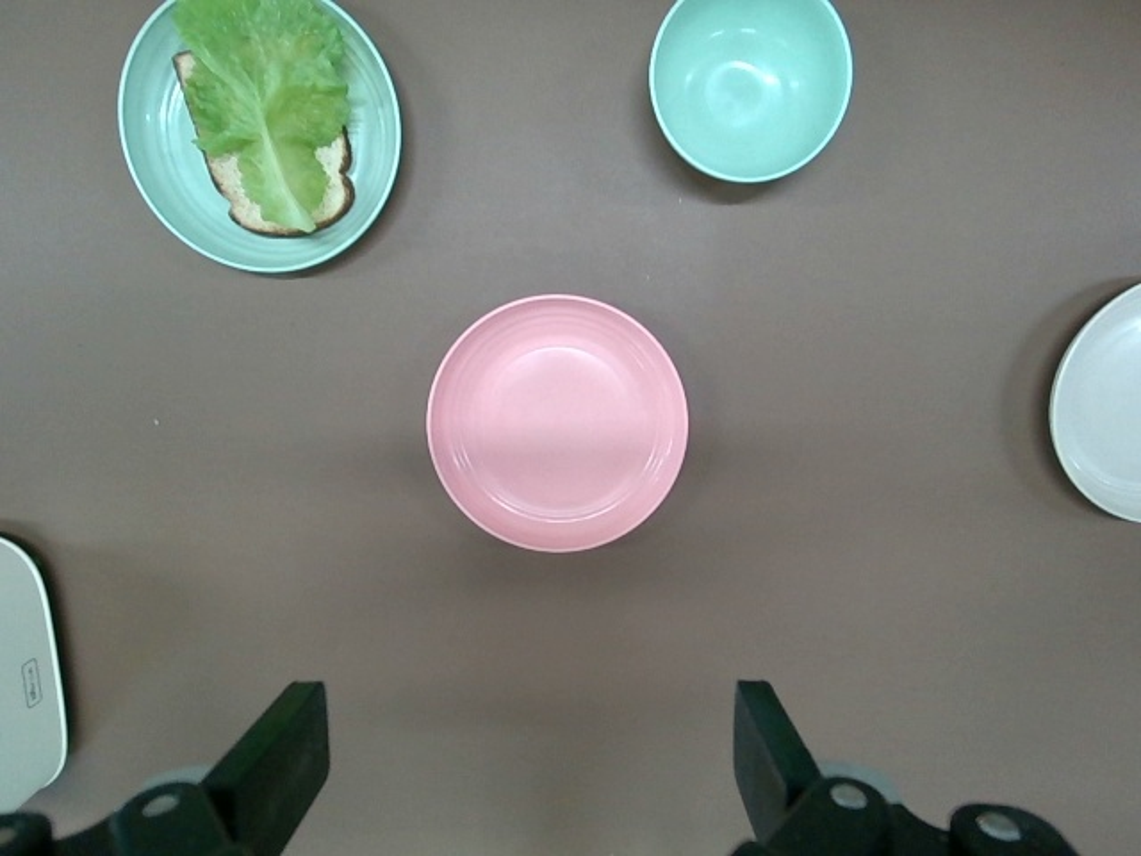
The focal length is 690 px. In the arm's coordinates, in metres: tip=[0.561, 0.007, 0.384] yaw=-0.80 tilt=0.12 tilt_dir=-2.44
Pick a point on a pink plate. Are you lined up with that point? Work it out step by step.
Pink plate: at (558, 421)
Where the gripper would land: (567, 413)
Gap right in the image ≈ -0.006 m
Gap up in the image ≈ -0.006 m
Image right, in the arm's axes = (cos(yaw), sin(yaw)) = (cos(-0.80), sin(-0.80)) = (0.697, -0.717)
Image up, in the arm's axes = (-sin(yaw), cos(yaw)) = (0.717, 0.697)
Move = gap right · image right + gap up · image up = -0.006 · (0.697, -0.717) + (-0.006) · (0.717, 0.697) = (-0.008, 0.000) m
Target = tip + move = (0.561, 0.007) + (-0.008, 0.000) = (0.553, 0.007) m
Distance to move = √((-0.008)² + 0.000²) = 0.008 m
Lined up (within 0.02 m)? 0.008 < 0.02, so yes
